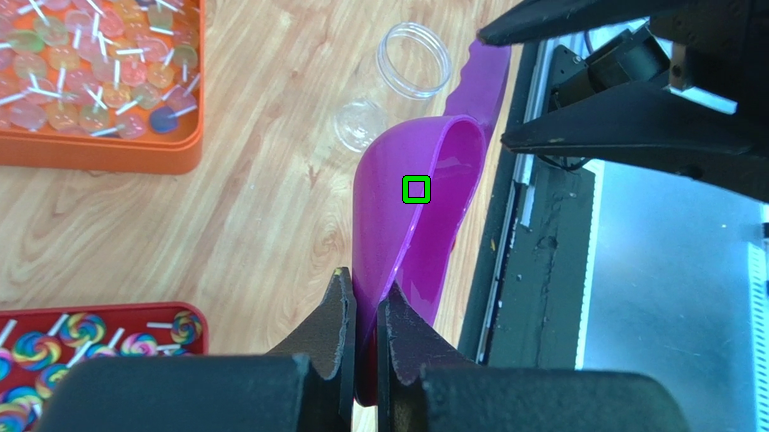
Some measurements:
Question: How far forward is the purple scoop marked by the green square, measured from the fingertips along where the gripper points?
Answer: About 0.7 centimetres

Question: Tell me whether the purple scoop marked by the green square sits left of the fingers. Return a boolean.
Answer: False

